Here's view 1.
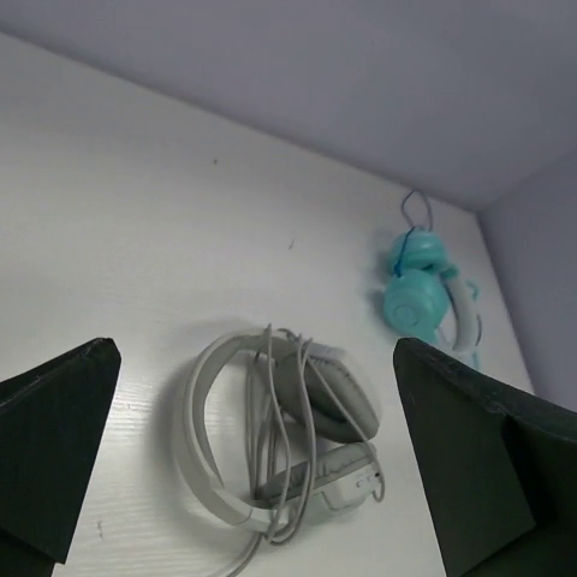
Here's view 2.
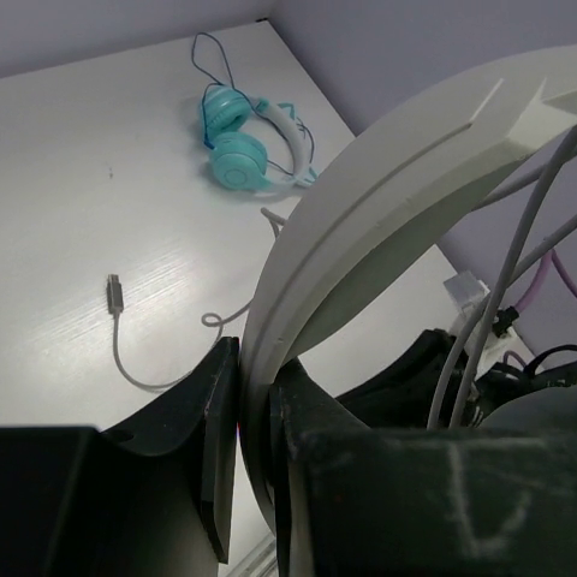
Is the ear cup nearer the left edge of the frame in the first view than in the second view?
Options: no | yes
no
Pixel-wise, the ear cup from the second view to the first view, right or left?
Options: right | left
right
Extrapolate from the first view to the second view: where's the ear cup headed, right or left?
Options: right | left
left
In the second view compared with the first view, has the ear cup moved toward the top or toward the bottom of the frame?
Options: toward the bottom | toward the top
toward the top
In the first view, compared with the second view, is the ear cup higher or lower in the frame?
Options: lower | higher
lower
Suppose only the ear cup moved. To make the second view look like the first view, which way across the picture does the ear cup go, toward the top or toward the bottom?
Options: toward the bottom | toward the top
toward the bottom
